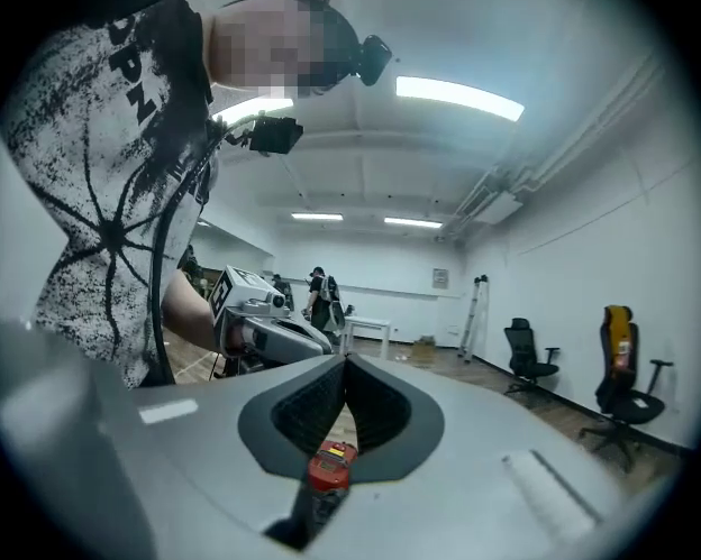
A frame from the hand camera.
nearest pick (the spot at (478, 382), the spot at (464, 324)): the spot at (478, 382)
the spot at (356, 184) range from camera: 9.9 ft
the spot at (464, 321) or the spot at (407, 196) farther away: the spot at (464, 321)
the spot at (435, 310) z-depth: 15.5 ft
